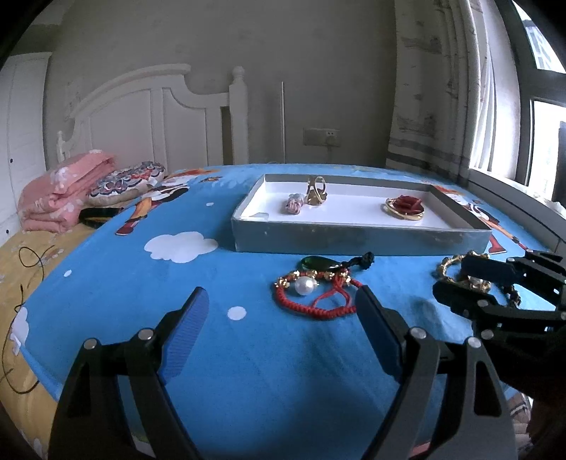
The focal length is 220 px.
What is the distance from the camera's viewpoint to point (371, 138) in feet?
3.109

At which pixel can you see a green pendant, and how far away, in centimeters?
[315, 264], 17.6 centimeters

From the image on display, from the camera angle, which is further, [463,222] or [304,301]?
[463,222]

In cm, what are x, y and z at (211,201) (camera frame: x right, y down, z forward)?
(-11.2, -5.0, 33.1)

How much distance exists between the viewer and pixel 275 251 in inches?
7.79

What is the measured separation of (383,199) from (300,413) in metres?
0.318

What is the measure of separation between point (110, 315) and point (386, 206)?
0.346 metres

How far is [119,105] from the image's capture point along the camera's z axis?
0.819 metres

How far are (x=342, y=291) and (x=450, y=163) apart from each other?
680 mm

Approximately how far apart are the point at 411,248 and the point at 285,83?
972mm

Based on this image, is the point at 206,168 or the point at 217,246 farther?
the point at 206,168

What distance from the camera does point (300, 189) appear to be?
0.337 m

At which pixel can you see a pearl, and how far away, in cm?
[305, 286], 14.9 cm

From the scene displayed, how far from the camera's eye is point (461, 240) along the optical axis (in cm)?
17.4

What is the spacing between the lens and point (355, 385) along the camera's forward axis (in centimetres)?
8.9

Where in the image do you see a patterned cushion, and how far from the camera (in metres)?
[127, 182], 0.629 metres

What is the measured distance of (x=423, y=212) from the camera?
25.5cm

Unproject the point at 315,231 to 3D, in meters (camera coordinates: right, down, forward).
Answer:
(0.028, -0.001, 0.184)

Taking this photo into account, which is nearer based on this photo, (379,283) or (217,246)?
(379,283)

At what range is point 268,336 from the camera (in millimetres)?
122
